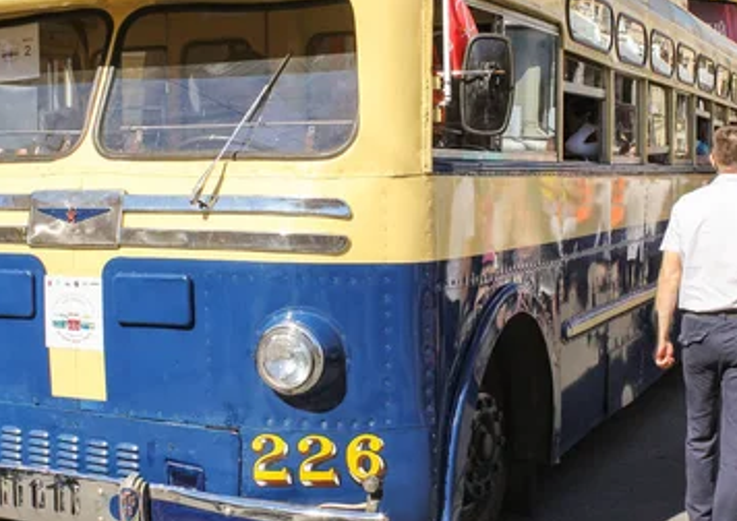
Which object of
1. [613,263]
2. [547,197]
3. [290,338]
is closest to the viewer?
[290,338]

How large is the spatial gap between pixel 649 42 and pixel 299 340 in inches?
159

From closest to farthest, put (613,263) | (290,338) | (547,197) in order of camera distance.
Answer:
(290,338) → (547,197) → (613,263)

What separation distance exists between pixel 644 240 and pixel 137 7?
13.2ft

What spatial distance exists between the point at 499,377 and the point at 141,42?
79.3 inches

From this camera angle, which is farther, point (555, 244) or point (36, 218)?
point (555, 244)

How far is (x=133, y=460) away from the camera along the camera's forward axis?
14.7ft

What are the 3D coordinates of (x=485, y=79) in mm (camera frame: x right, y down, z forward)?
(412, -638, 4310)

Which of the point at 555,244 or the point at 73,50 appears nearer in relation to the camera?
the point at 73,50

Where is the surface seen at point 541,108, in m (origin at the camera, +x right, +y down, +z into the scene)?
(0.77, -0.67, 5.42)

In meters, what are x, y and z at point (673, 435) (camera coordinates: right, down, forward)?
(1.93, 1.10, 7.74)

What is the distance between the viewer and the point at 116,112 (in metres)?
4.61

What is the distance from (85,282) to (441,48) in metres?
1.54

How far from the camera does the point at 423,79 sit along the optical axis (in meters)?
4.19

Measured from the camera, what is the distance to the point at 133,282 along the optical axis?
14.5ft

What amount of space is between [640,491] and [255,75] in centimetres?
332

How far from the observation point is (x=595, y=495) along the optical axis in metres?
6.38

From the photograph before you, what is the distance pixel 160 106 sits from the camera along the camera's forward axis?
453cm

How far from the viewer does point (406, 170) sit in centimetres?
414

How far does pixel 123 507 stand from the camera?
13.9 ft

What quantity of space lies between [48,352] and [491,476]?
187cm

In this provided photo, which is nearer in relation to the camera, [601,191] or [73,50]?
[73,50]

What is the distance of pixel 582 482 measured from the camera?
6.62m
